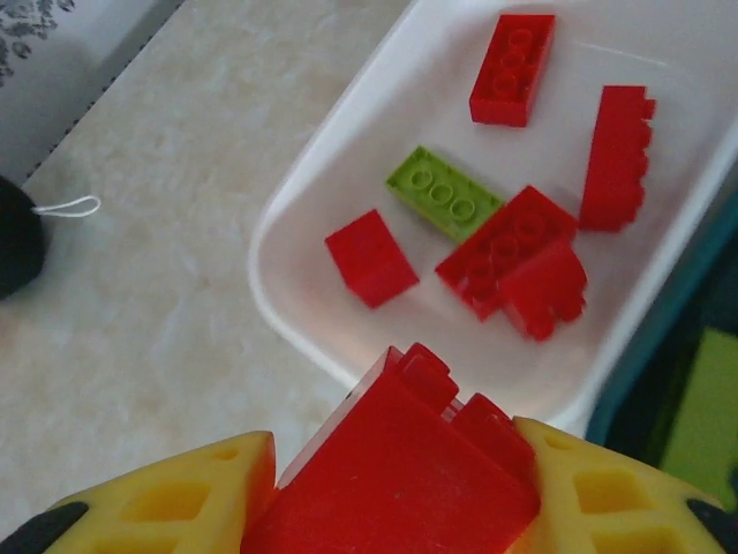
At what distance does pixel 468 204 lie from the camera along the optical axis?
0.800 ft

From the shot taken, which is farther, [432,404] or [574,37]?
[574,37]

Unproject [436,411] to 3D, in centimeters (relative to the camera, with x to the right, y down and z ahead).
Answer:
(1.1, 2.1, 7.2)

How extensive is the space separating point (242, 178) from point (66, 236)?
0.540 feet

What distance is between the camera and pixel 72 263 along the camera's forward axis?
0.35 metres

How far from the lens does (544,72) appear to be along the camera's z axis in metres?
0.26

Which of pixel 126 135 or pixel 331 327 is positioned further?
pixel 126 135

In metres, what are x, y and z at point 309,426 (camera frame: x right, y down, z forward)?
(-0.032, 0.078, 0.244)

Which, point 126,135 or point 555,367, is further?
point 126,135

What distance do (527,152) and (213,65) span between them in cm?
27.6

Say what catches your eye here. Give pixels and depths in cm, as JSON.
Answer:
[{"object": "held red brick", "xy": [404, 496], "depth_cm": 6.8}]

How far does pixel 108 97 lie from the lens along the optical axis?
1.355ft

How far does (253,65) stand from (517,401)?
0.32m

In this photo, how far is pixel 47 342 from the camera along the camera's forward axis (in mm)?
330

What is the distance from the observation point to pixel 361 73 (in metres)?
0.23

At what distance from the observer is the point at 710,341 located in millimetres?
169

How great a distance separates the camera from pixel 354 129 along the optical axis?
239 mm

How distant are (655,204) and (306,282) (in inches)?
7.02
